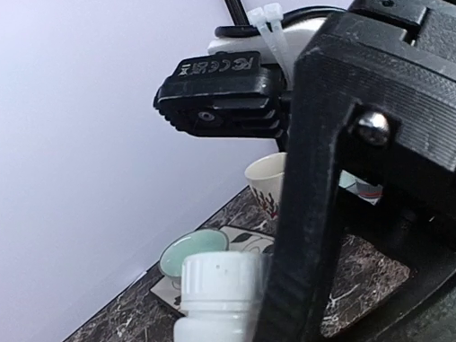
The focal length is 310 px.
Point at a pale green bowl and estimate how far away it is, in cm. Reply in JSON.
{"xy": [204, 241], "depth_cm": 52.6}
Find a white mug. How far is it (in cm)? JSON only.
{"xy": [263, 182], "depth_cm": 46.6}
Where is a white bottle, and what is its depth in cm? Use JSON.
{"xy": [222, 285], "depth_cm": 7.5}
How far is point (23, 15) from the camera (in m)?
0.410
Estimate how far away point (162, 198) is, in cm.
66.3
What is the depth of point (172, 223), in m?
0.686
